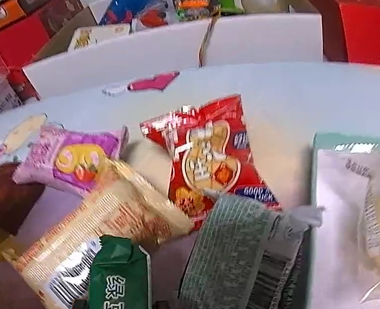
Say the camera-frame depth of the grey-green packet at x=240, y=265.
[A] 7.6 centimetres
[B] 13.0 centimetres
[B]

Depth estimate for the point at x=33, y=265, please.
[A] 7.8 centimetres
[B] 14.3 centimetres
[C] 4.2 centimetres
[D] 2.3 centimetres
[B]

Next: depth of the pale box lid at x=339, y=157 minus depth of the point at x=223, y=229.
2.8 centimetres.

